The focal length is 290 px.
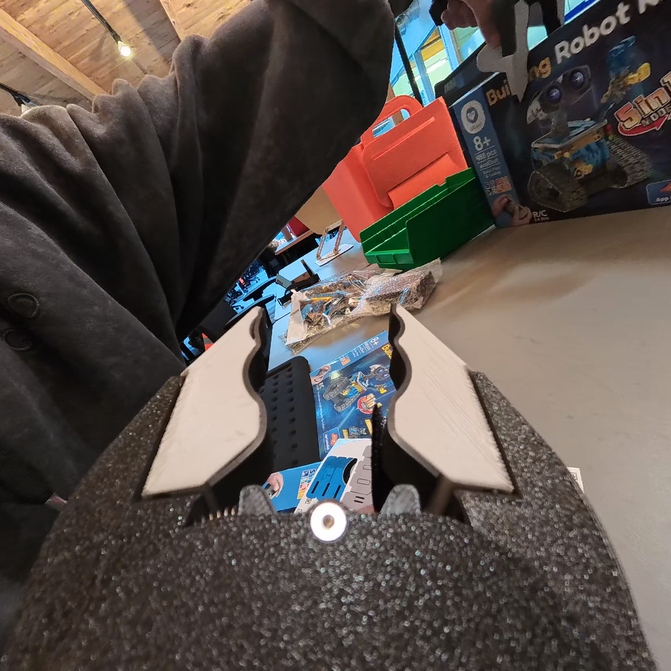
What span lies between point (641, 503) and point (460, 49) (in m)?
6.67

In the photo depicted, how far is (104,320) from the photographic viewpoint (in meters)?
0.24

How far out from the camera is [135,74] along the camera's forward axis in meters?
3.70

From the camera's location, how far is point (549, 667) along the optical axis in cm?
3.7

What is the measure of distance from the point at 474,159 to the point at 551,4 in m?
0.18

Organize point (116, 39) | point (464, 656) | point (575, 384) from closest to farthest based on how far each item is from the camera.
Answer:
point (464, 656)
point (575, 384)
point (116, 39)

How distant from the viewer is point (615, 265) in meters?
0.30

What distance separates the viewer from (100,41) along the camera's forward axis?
3071 mm

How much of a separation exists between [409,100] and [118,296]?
0.80 m

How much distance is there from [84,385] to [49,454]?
57 mm

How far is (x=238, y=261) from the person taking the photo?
0.34 m

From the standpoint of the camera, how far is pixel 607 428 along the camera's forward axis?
0.588 feet

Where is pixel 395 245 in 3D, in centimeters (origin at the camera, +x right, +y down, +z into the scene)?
(15.2, -22.6, 73.4)

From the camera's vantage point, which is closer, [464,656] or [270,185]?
[464,656]

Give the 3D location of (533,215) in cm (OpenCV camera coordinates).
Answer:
(32.5, -19.8, 48.1)

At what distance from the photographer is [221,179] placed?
26.8 centimetres

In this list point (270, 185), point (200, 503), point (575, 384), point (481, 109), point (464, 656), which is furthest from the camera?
point (481, 109)

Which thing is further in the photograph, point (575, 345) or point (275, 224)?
point (275, 224)

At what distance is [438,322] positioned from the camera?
1.249ft

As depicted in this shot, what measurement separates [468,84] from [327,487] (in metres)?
1.58

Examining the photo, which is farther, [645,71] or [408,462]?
[645,71]

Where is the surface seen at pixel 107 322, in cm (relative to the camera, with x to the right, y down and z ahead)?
(-18.8, -1.1, 23.8)

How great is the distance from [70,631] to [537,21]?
2.018ft
